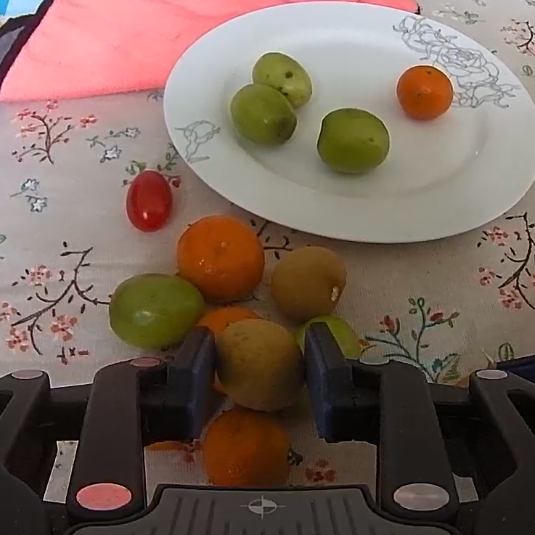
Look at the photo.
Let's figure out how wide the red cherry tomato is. approx. 0.021 m
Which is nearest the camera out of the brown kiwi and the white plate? the brown kiwi
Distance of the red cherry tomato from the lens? approx. 0.229 m
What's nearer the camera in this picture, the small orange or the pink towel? the small orange
